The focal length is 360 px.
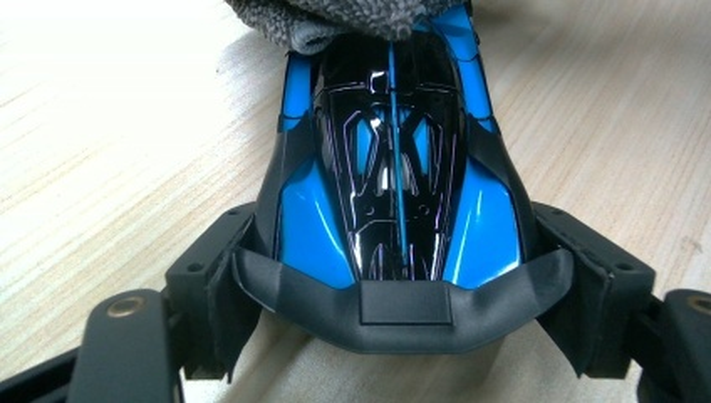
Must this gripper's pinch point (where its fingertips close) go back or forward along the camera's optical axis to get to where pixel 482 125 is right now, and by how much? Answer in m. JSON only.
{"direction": "back", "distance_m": 0.026}

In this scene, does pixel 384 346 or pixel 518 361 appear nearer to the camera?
pixel 384 346

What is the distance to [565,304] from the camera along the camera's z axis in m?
0.07

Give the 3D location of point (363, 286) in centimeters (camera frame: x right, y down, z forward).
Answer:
(0.2, 1.5, 6.2)

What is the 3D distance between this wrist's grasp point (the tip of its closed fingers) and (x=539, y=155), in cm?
6.0

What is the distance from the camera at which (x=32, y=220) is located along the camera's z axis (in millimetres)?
112

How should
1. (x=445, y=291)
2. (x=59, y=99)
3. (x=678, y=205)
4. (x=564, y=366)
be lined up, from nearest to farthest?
(x=445, y=291)
(x=564, y=366)
(x=678, y=205)
(x=59, y=99)

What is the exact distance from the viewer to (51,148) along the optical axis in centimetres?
12.6

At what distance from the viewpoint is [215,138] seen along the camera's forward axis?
12.9 cm

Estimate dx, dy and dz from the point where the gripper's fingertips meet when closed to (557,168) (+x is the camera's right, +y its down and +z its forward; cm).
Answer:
(5.9, -1.8, 1.1)

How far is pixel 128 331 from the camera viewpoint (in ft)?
0.17

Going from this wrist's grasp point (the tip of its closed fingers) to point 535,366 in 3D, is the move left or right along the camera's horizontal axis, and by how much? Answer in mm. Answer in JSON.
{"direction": "right", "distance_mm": 36}

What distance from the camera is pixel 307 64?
0.319 ft

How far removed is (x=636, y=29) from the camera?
16.3 centimetres

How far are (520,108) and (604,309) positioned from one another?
0.317 feet

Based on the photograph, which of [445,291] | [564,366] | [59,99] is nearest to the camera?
[445,291]

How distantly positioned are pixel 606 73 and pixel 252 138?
145mm

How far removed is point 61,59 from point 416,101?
0.510 feet

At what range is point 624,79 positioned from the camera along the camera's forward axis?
5.76 inches

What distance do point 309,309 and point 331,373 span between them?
4.0 cm

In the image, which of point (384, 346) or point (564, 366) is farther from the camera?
point (564, 366)

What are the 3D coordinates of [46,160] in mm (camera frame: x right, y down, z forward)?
(-106, -14, 123)

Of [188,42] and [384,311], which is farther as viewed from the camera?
[188,42]

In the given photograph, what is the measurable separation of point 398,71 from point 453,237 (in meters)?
0.04

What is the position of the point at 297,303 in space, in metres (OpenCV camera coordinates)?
(-0.009, 0.017, 0.061)

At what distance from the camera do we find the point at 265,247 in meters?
0.07
